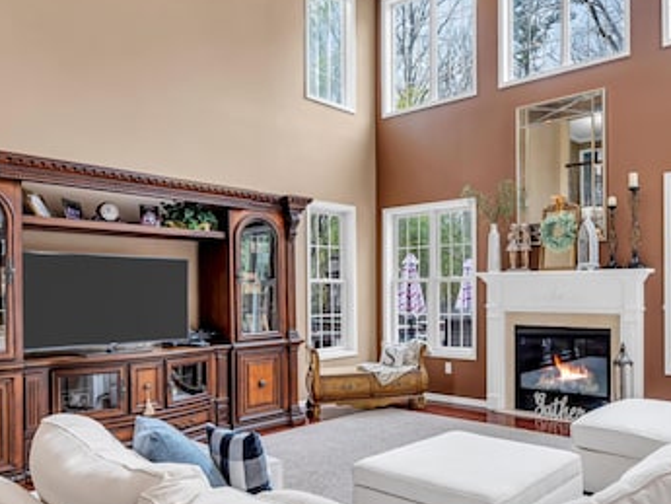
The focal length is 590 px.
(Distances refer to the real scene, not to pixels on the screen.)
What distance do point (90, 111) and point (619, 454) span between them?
4667mm

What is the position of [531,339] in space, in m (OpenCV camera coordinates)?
(1.94, 0.86, 5.49)

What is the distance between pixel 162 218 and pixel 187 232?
260 millimetres

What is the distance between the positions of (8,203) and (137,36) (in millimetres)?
1964

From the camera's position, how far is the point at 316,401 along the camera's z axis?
5672 mm

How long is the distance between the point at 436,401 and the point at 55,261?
3.80 metres

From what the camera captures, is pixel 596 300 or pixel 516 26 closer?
pixel 596 300

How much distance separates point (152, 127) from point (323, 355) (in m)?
2.83

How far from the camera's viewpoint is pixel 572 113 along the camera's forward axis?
542 centimetres

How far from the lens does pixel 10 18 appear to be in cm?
490

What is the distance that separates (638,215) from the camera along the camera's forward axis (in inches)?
190

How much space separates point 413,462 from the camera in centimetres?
266

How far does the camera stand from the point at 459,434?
3089mm

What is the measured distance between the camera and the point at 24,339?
14.6ft

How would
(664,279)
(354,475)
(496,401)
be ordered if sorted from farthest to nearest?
(496,401) → (664,279) → (354,475)

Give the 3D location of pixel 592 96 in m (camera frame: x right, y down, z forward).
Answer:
(2.41, -1.47, 5.26)

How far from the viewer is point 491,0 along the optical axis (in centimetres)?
616

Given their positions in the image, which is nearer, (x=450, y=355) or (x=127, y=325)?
(x=127, y=325)

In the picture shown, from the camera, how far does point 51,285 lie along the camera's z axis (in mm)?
4649

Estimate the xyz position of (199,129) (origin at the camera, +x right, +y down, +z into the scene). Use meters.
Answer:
(-1.18, -1.10, 5.80)

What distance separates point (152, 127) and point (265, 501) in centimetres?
475

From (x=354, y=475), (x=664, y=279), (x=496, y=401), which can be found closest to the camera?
(x=354, y=475)

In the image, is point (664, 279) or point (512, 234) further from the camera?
point (512, 234)
